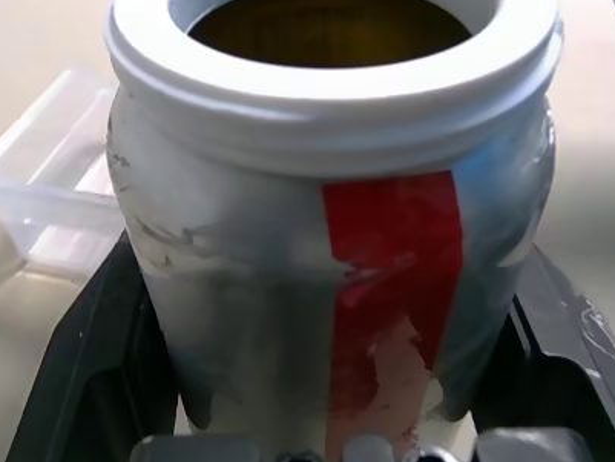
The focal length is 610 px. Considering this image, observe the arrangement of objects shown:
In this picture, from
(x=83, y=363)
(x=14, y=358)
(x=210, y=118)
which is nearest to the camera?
(x=210, y=118)

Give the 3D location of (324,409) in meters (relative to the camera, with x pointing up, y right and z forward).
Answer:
(-0.024, 0.002, 0.084)

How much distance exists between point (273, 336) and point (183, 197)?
21mm

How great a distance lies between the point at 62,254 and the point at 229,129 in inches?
7.62

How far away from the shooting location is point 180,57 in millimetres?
62

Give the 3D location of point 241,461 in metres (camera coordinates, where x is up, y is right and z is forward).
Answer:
(-0.025, -0.007, 0.067)

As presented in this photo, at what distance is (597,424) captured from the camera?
3.20 inches

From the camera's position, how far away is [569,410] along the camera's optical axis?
8.7 centimetres

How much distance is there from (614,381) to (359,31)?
0.204 feet

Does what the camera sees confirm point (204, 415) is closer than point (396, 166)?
No

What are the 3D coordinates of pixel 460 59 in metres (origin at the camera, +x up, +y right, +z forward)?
(0.018, 0.016, 0.062)

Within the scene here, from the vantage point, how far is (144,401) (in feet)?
0.30

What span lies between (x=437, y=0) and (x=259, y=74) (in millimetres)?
39

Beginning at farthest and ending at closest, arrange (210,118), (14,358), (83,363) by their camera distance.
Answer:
(14,358)
(83,363)
(210,118)

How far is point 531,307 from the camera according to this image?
0.09 metres

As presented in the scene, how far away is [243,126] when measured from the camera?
59 millimetres

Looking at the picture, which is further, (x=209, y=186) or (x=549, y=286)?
(x=549, y=286)

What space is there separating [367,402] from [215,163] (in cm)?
4.0

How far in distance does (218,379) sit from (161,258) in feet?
0.07

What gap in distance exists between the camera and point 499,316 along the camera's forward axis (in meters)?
0.09

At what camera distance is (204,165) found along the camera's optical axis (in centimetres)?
6.5

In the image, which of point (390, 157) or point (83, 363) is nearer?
point (390, 157)

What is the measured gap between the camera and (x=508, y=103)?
0.209 ft
